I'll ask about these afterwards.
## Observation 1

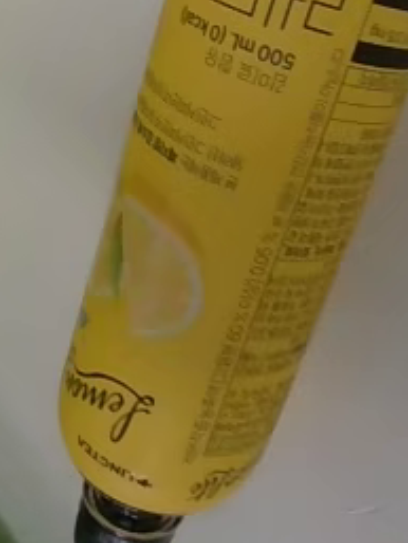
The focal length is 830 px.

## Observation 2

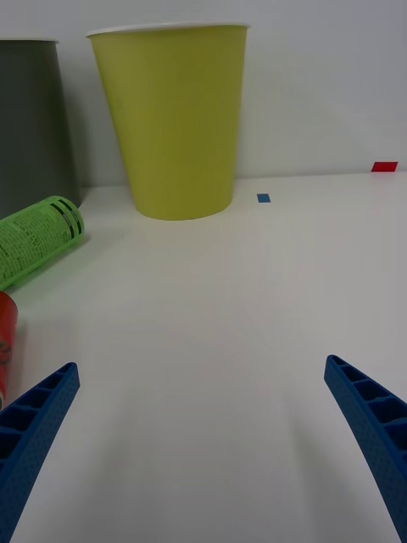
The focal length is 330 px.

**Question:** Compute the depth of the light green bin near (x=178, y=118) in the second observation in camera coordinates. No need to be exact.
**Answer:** Roughly 40cm from the viewpoint.

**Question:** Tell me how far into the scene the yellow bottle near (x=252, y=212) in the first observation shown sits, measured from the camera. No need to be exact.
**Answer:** Roughly 19cm.

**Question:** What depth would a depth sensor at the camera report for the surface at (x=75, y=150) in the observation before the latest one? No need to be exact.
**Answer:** It's 29cm away.

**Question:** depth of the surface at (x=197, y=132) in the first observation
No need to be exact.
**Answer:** Around 19cm.

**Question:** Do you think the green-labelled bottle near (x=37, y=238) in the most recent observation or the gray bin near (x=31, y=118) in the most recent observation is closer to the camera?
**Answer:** The green-labelled bottle, I think.

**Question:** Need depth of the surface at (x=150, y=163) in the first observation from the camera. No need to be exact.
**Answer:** That's 20cm.

